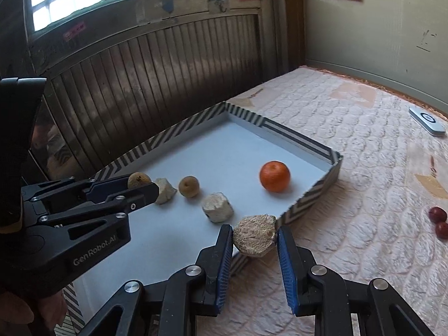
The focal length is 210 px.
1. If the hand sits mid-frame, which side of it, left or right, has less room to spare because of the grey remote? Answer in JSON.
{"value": "right"}
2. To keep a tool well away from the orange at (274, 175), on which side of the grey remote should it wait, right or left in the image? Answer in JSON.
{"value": "right"}
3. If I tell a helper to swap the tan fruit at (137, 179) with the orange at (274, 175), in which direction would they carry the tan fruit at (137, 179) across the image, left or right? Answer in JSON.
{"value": "right"}
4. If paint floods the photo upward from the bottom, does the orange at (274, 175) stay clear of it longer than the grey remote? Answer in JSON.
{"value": "no"}
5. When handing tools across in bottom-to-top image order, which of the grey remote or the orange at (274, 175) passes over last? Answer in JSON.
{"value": "the grey remote"}
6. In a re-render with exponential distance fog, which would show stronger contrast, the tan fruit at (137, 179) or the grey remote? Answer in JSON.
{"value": "the tan fruit"}
